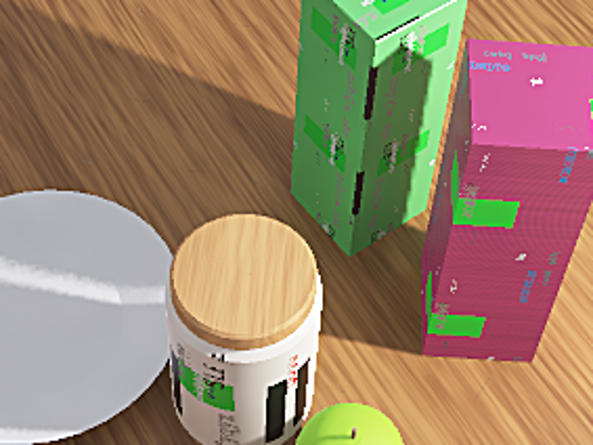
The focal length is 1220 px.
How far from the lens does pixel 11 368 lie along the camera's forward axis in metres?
0.77

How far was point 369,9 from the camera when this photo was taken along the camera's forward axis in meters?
0.67

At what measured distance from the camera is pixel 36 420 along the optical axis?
739mm

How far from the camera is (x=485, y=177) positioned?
63.3 cm

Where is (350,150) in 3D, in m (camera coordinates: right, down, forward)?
(0.033, -0.044, 0.746)

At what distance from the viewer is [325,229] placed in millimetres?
838

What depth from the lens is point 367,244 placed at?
0.83 m

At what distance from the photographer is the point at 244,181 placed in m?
0.86

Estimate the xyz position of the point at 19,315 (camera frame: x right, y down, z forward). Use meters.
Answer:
(-0.176, 0.059, 0.791)

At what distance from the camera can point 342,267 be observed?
2.706 feet

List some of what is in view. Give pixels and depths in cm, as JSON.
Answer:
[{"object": "jar", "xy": [244, 332], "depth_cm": 63.6}, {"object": "box", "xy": [510, 196], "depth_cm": 64.5}]

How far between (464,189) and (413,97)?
104 millimetres

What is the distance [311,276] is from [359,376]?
0.14 m
